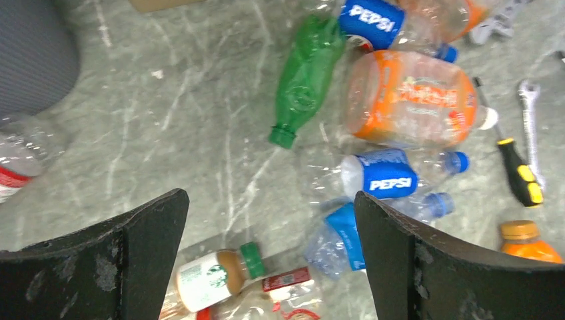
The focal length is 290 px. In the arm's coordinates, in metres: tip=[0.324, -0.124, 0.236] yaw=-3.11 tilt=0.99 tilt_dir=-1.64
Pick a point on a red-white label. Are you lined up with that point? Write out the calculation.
Red-white label: at (295, 277)
Spot straight below the gripper: (251, 192)
Gap right in the image ~ 0.050 m
Gap up in the image ~ -0.094 m
Image right, in the arm's axes = (cos(yaw), sin(yaw)) = (cos(-3.11), sin(-3.11)) = (-1.000, -0.032)
Image up, in the arm's axes = (-sin(yaw), cos(yaw)) = (0.032, -1.000)
Move = gap right * image right + gap up * image up = 0.050 * (-1.000, -0.032) + (-0.094) * (0.032, -1.000) = (-0.053, 0.092) m
Goal = tip + move = (0.324, -0.124) + (-0.053, 0.092) = (0.271, -0.032) m
Distance to move = sqrt((-0.053)**2 + 0.092**2) = 0.106 m
Lined up (within 0.02 m)? 0.106 >= 0.02, so no
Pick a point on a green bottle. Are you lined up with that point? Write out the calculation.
Green bottle: at (318, 46)
Spot straight below the gripper: (251, 192)
Gap right in the image ~ 0.070 m
Gap up in the image ~ 0.168 m
Image right, in the arm's axes = (cos(yaw), sin(yaw)) = (cos(-3.11), sin(-3.11)) = (-1.000, -0.032)
Image up, in the arm's axes = (-sin(yaw), cos(yaw)) = (0.032, -1.000)
Move = gap right * image right + gap up * image up = 0.070 * (-1.000, -0.032) + 0.168 * (0.032, -1.000) = (-0.065, -0.170) m
Goal = tip + move = (0.324, -0.124) + (-0.065, -0.170) = (0.259, -0.294) m
Distance to move = sqrt((-0.065)**2 + (-0.170)**2) = 0.182 m
Lined up (within 0.02 m)? 0.182 >= 0.02, so no
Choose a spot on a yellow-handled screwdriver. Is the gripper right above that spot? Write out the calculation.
Yellow-handled screwdriver: at (524, 186)
Spot straight below the gripper: (251, 192)
Gap right in the image ~ 0.377 m
Gap up in the image ~ 0.012 m
Image right, in the arm's axes = (cos(yaw), sin(yaw)) = (cos(-3.11), sin(-3.11)) = (-1.000, -0.032)
Image up, in the arm's axes = (-sin(yaw), cos(yaw)) = (0.032, -1.000)
Move = gap right * image right + gap up * image up = 0.377 * (-1.000, -0.032) + 0.012 * (0.032, -1.000) = (-0.377, -0.024) m
Goal = tip + move = (0.324, -0.124) + (-0.377, -0.024) = (-0.053, -0.148) m
Distance to move = sqrt((-0.377)**2 + (-0.024)**2) = 0.378 m
Lined up (within 0.02 m)? 0.378 >= 0.02, so no
